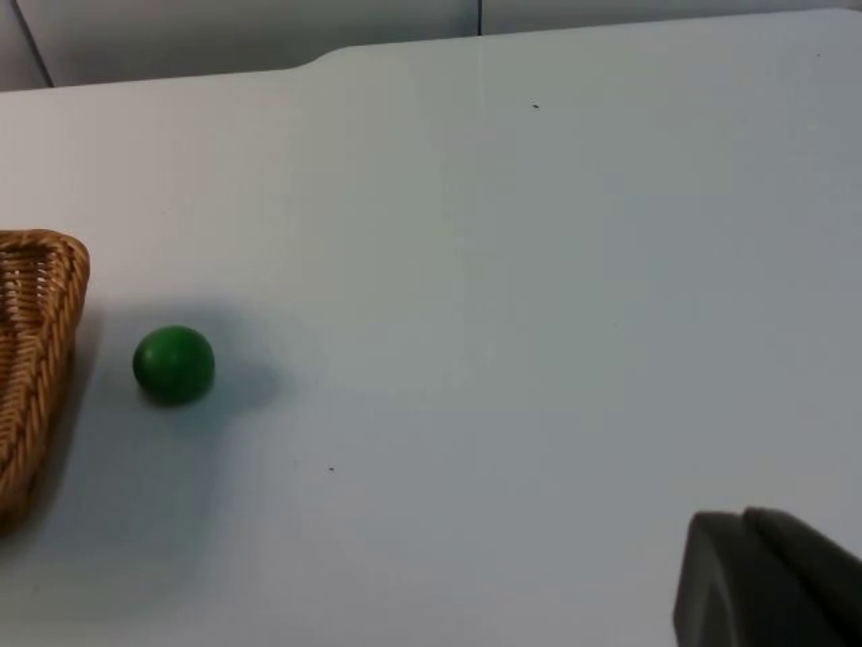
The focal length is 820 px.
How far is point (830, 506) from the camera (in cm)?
41.2
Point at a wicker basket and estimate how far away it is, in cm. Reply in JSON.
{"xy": [43, 263], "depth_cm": 49.7}
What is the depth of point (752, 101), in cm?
65.1
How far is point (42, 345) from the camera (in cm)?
43.6
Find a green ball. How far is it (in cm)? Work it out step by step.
Pixel: (175, 360)
Edge pixels: (134, 365), (214, 365)
Apparent size = 214 - 134 = 80 px
True size ≈ 4.3 cm
Distance = focal length · true size / apparent size = 820 · 4.3 / 80 = 44.1 cm
